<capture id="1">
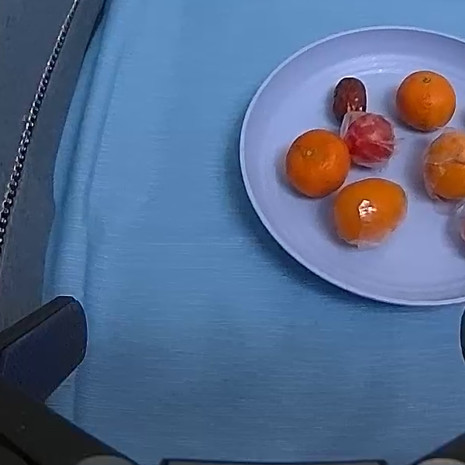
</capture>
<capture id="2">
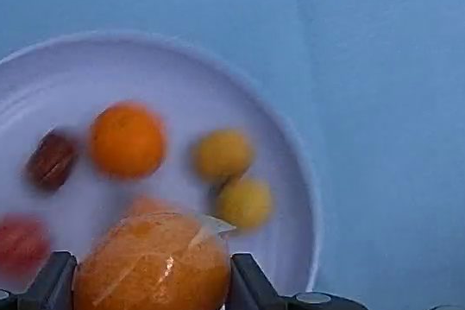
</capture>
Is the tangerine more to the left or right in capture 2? left
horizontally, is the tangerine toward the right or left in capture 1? right
